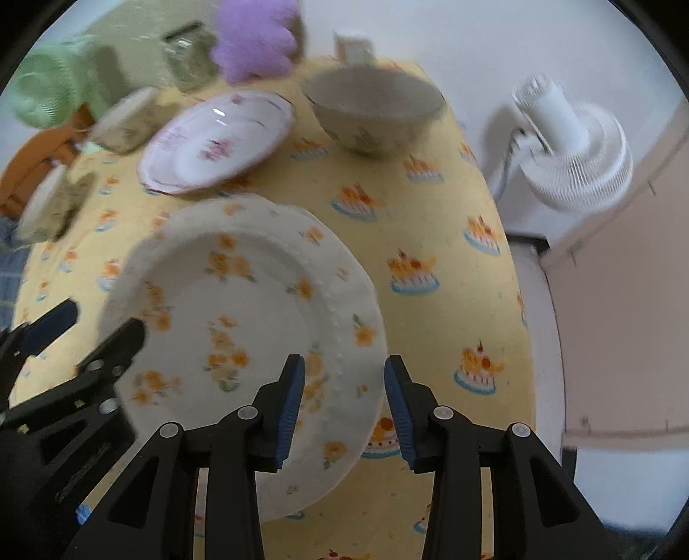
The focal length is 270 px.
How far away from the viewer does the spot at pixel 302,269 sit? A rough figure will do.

It's 15 cm away.

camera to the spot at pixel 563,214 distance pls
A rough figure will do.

Around 76 cm.

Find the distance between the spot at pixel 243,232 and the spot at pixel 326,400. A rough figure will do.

Somewhere around 11 cm.

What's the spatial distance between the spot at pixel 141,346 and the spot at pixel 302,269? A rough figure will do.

It comes to 10 cm.

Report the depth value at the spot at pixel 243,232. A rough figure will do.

Around 16 cm.

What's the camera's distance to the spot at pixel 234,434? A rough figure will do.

Close to 6 cm.

